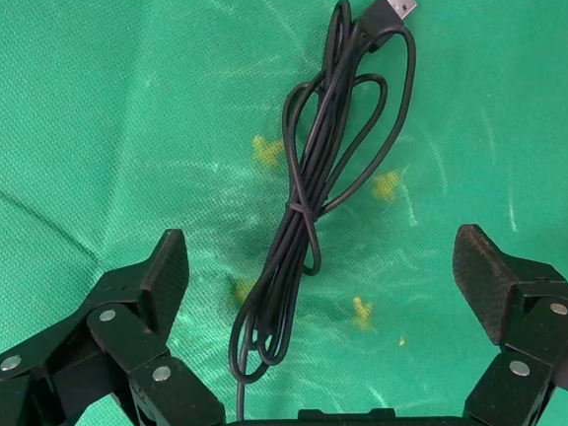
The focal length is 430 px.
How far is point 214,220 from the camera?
0.555ft

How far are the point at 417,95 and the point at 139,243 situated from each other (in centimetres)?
13.2

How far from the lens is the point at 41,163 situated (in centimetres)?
15.2

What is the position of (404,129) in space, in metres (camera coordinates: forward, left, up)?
(0.188, -0.053, 0.037)

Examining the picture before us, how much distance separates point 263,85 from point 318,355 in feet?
0.380

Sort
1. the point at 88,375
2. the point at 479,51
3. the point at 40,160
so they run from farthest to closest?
the point at 479,51 > the point at 40,160 > the point at 88,375

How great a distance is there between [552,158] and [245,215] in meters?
0.156

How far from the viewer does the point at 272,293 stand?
166mm

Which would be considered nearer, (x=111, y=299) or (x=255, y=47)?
(x=111, y=299)

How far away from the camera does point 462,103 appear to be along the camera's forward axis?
194mm

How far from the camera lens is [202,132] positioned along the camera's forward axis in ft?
0.542

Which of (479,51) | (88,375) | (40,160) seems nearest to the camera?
(88,375)

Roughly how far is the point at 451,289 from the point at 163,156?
143mm

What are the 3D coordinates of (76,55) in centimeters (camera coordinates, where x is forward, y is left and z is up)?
(15.2, 7.3, 5.5)

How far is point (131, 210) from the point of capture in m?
0.161

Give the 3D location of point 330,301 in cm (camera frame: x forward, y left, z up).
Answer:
(18.6, -2.0, -3.8)

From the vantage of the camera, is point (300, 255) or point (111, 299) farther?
point (300, 255)

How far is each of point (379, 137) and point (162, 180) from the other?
0.301 feet

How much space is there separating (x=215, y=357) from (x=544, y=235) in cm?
17.1

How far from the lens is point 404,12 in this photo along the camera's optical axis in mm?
179

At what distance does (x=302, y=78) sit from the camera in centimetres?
17.3

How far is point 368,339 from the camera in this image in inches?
7.58
